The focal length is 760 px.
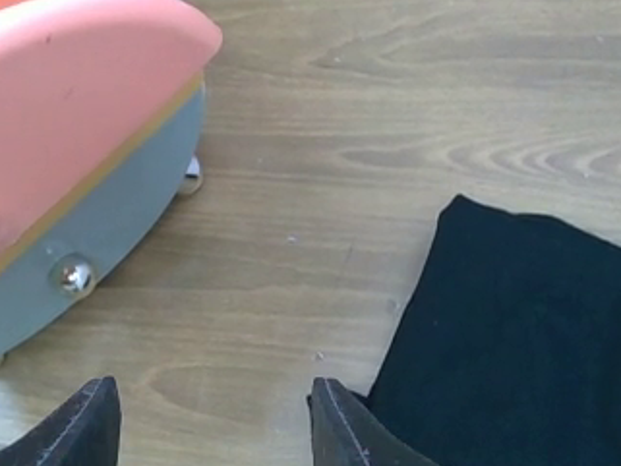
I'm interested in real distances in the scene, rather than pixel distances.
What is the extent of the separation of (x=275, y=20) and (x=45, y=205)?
0.265 m

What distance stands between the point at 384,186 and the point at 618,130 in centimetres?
12.6

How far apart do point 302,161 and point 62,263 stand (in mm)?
153

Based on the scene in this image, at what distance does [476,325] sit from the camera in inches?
14.40

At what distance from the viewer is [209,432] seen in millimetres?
395

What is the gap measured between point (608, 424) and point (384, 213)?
155 millimetres

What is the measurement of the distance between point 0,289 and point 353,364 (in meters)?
0.180

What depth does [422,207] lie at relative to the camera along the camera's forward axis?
0.422m

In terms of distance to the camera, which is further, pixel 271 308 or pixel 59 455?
pixel 271 308

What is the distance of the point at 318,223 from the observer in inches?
16.83

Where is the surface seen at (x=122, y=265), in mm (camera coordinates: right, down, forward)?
(-109, 19, 435)

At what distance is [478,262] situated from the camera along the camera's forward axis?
37.0cm

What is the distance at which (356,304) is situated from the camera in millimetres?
409

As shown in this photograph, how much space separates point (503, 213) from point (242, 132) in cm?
16.2

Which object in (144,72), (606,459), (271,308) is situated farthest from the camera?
(271,308)

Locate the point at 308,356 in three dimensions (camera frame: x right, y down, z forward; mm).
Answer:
(-1, 66, 403)

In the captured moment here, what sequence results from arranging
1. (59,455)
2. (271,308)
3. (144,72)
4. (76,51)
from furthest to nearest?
(271,308) → (144,72) → (76,51) → (59,455)

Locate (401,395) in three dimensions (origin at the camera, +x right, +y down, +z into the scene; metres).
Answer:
(0.043, 0.078, 0.365)

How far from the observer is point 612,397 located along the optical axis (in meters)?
0.355

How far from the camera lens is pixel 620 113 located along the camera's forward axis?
1.394 ft

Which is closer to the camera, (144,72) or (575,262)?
(144,72)

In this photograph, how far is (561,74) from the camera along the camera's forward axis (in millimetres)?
437
